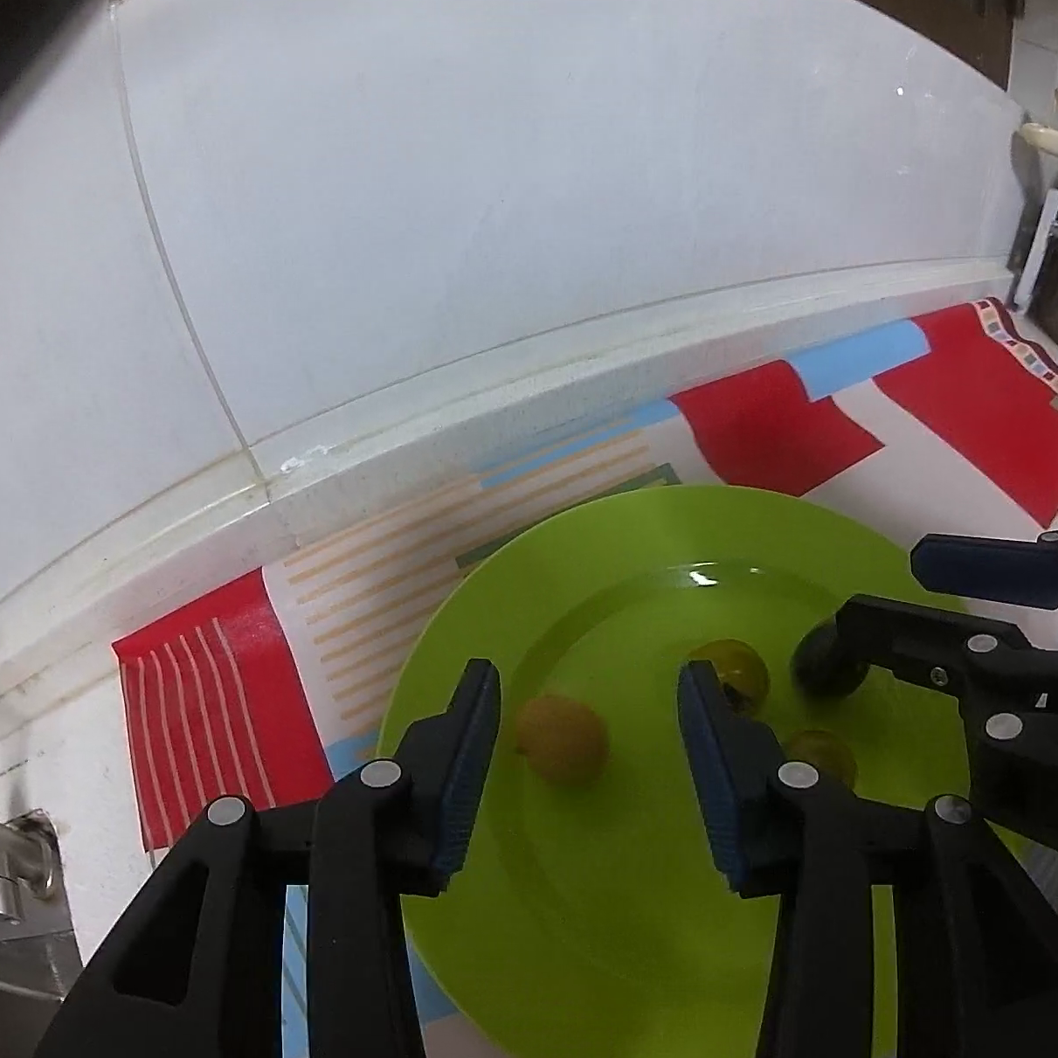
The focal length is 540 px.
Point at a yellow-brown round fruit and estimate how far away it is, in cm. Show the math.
Position in the image: (563, 739)
Endpoints: (515, 739), (607, 739)
Apparent span = 607 - 515 = 92 px
Actual span ≈ 2.6 cm
Depth = focal length · actual span / apparent span = 540 · 2.6 / 92 = 15.3 cm
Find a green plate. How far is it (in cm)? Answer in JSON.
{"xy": [587, 936], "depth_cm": 12.0}
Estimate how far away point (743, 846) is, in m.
0.068
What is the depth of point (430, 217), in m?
0.159
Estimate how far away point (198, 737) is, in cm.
15.2
